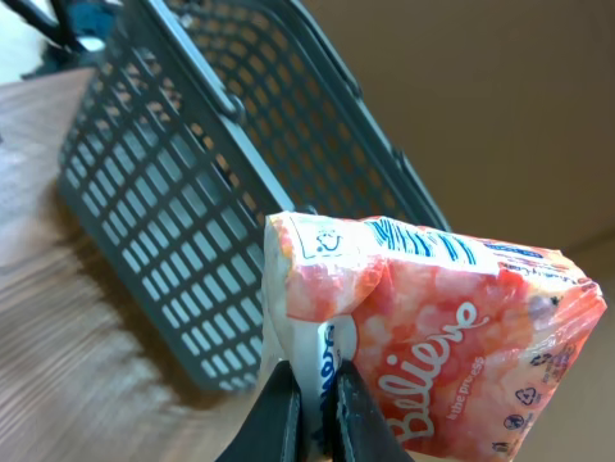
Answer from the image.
pixel (575, 308) range from camera (inches): 3.8
camera range to pixel (162, 417) (inches): 17.5
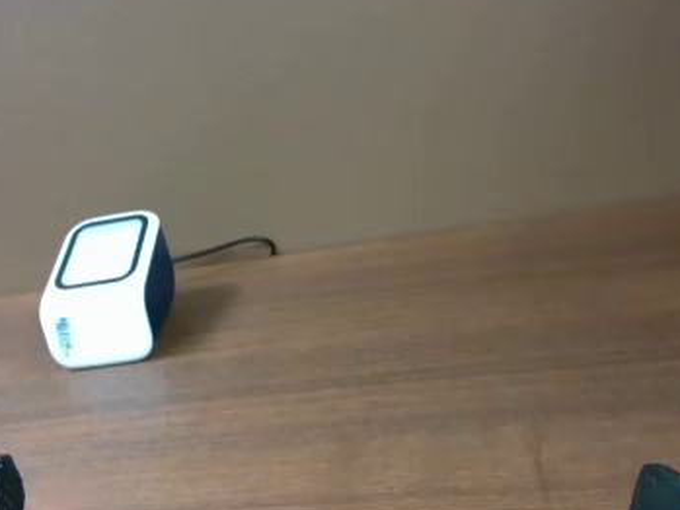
pixel (456, 148) range from camera (inches): 23.5
camera range to pixel (39, 182) (inches): 24.7
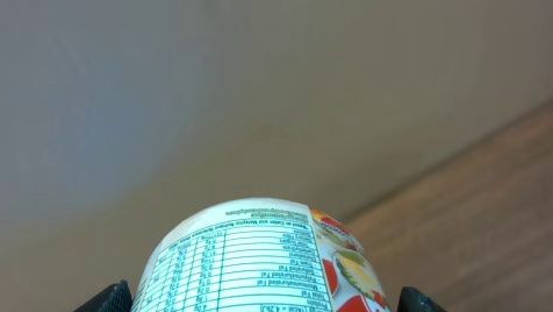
pixel (517, 186) range from camera (inches): 12.3
camera range to pixel (396, 229) (inches): 12.2
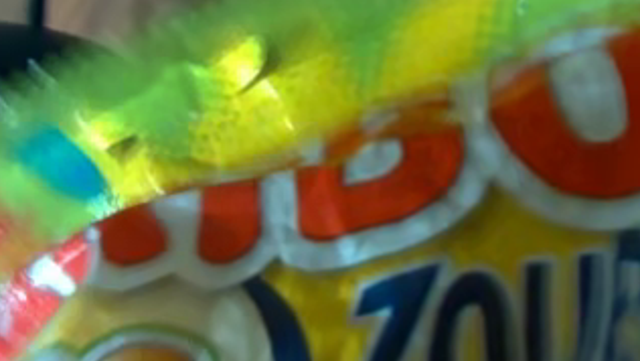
pixel (191, 5) range from camera (inches): 7.4
camera range to pixel (434, 248) (inches): 2.6
